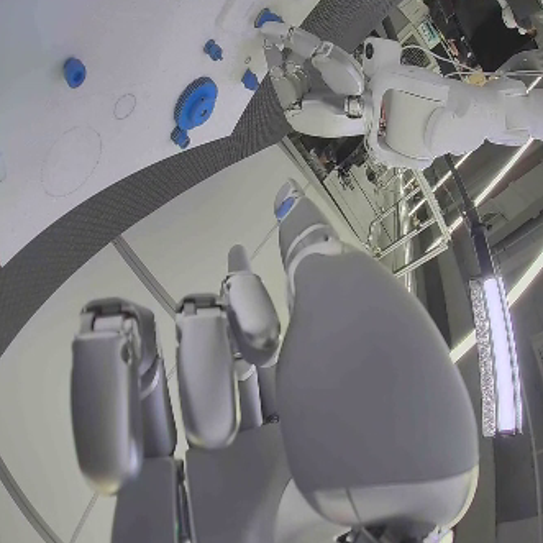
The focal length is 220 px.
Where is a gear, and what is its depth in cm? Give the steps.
Location: (196, 105)
Edges: (182, 130), (209, 77)
Size in the image = sqrt((209 - 182)^2 + (130 - 77)^2) = 59 px
Real size: about 6.2 cm
Depth = focal length * real size / size in the image = 220 * 6.2 / 59 = 23.1 cm
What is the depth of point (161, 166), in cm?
28.4
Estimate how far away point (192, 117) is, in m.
0.22
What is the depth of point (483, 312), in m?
0.51
